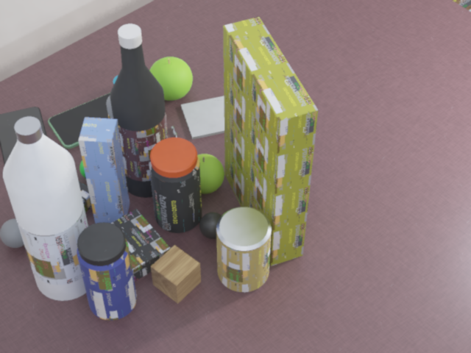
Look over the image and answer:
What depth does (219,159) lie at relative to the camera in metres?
1.39

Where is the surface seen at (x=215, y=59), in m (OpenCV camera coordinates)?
(-0.035, -0.210, 1.545)

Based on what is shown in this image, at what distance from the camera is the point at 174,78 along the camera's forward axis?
1427mm

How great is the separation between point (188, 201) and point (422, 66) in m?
0.55

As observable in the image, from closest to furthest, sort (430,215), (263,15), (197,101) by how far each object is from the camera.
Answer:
(430,215) < (197,101) < (263,15)

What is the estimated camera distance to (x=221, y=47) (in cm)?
156.5

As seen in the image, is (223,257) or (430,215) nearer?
(223,257)

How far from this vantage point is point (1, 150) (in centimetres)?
140.3

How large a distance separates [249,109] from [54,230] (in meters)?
0.29

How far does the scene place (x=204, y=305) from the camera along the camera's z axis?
1.21 m

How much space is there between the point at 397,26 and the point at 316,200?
0.45 metres

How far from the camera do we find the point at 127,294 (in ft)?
3.83

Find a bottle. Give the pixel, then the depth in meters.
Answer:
[47,209], 1.062 meters

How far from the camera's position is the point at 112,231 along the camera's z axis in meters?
1.11

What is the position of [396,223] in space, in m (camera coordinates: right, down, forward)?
(0.243, 0.072, 1.307)

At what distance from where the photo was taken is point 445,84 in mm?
1503

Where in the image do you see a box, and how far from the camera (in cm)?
[268, 134], 108.3 cm

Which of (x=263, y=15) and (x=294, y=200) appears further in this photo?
(x=263, y=15)

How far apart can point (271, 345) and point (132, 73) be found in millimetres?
414
